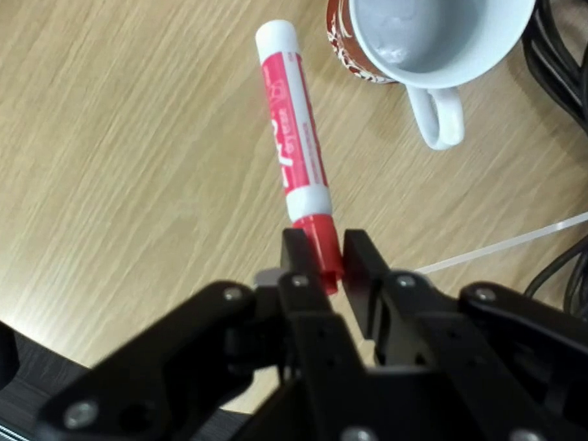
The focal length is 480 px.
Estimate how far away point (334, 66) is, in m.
0.341
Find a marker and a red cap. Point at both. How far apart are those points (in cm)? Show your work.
Marker: pixel (306, 193), depth ~ 17.6 cm
Red cap: pixel (318, 224), depth ~ 17.1 cm
Offset in the image plane ~ 1.2 cm
Depth offset = 17.6 - 17.1 = 0.5 cm
Straight-line distance = sqrt(offset in the image plane**2 + depth offset**2) = sqrt(1.2**2 + 0.5**2) = 1.3 cm
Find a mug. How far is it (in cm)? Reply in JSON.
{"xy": [424, 28], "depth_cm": 32.5}
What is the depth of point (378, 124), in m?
0.349
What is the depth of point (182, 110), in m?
0.356
